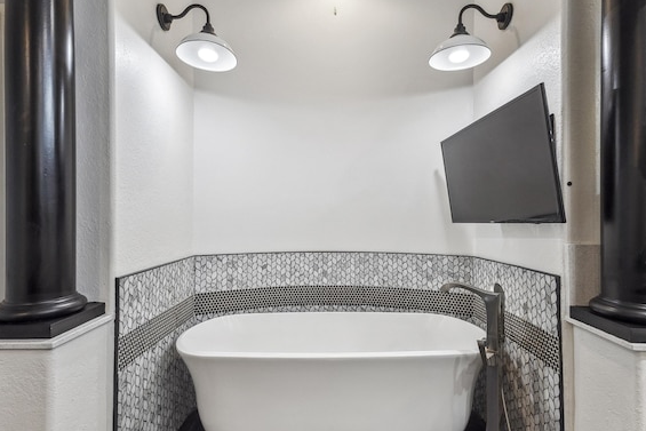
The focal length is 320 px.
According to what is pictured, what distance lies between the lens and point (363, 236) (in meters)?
2.26

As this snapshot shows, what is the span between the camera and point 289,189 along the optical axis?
2.26m

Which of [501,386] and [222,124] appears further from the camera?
[222,124]

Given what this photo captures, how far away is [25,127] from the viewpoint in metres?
1.12

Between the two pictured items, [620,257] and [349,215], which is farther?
[349,215]

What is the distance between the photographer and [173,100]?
6.33 ft

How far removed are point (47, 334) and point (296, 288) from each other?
1.38 meters

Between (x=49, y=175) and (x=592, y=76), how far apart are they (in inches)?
82.3

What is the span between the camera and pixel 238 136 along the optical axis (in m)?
2.25

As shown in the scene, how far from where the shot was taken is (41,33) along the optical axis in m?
1.14

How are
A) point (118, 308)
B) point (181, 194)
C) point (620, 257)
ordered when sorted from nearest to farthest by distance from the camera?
point (620, 257)
point (118, 308)
point (181, 194)

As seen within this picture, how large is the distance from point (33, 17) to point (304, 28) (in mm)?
1590

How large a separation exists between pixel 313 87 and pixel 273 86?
28 cm

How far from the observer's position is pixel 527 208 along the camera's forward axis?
133 cm

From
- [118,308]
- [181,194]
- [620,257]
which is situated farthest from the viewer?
[181,194]

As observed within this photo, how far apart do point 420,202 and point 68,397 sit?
2.06 m

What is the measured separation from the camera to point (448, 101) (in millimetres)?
2211

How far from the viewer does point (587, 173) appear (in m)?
1.26

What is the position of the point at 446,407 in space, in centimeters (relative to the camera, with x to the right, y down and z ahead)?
(55, 85, 140)

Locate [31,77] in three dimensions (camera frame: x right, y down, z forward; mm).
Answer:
(-1018, -483, 1126)

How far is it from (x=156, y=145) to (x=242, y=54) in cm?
101

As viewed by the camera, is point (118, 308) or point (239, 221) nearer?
point (118, 308)

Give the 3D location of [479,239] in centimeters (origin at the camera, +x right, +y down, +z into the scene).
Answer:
(100, 15, 202)
